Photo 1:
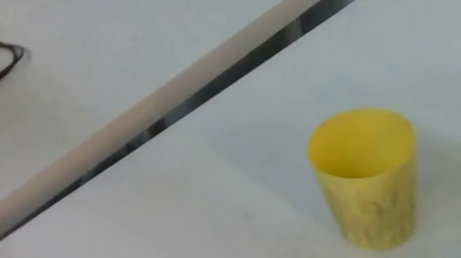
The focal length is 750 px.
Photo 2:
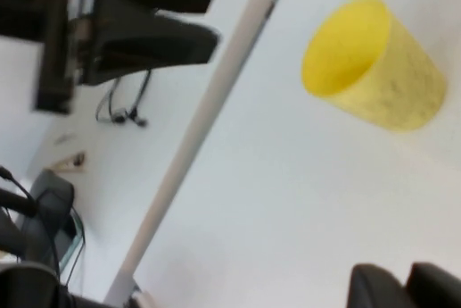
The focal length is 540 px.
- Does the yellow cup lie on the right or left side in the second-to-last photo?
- Right
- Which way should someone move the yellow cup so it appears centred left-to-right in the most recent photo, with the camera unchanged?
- Left
